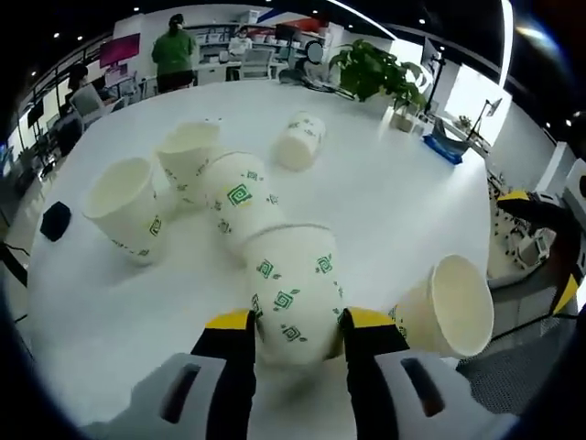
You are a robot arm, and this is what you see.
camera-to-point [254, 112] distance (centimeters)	43.7
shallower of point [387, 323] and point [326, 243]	point [387, 323]
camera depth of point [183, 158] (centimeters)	14.3
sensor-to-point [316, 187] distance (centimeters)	26.0
